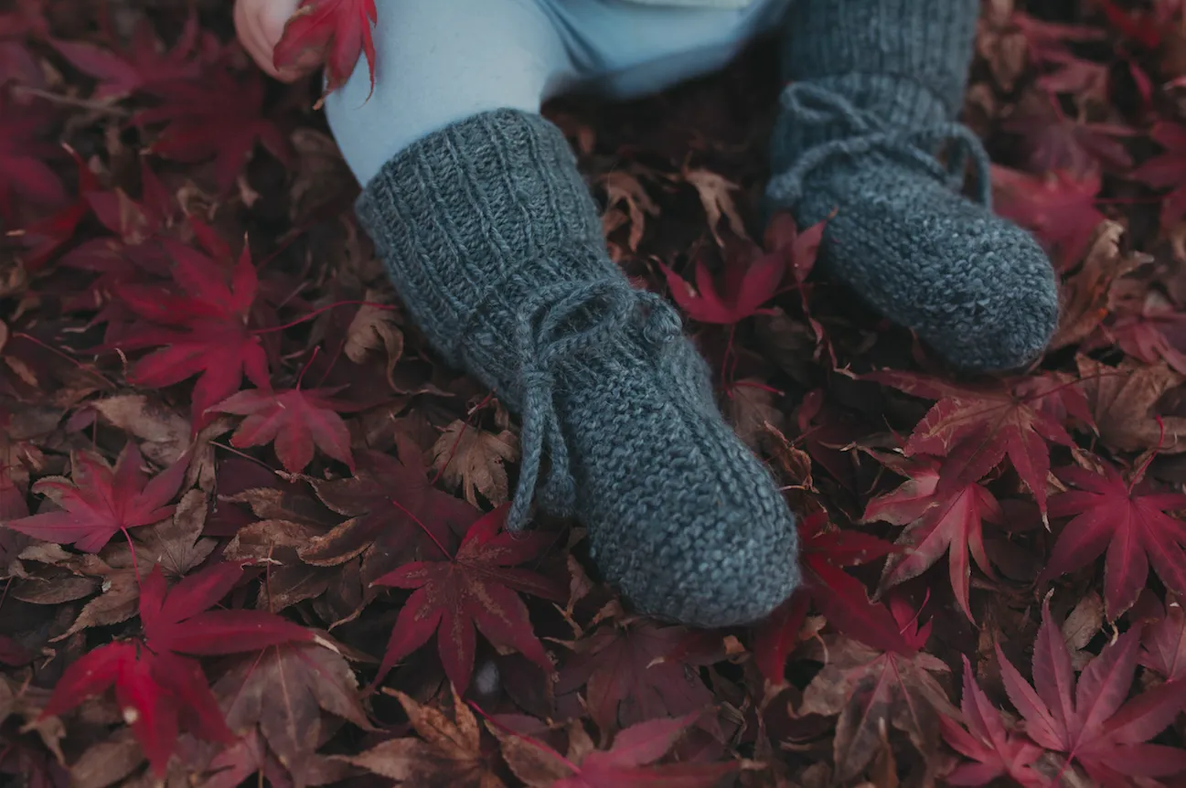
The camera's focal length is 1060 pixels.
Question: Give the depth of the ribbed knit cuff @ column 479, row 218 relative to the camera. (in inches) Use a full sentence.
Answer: The estimated depth of the ribbed knit cuff @ column 479, row 218 from the camera is 13.0 in.

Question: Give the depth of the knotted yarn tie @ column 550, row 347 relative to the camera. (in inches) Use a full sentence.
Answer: The estimated depth of the knotted yarn tie @ column 550, row 347 from the camera is 12.3 in.

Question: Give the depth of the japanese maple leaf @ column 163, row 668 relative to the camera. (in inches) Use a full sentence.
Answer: The estimated depth of the japanese maple leaf @ column 163, row 668 from the camera is 11.6 in.

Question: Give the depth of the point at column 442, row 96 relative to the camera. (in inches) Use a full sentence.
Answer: The estimated depth of the point at column 442, row 96 from the camera is 13.3 in.

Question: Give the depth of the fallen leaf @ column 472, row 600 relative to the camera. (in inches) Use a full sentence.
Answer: The estimated depth of the fallen leaf @ column 472, row 600 from the camera is 12.3 in.

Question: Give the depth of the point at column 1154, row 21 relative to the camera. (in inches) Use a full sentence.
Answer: The estimated depth of the point at column 1154, row 21 from the camera is 17.5 in.

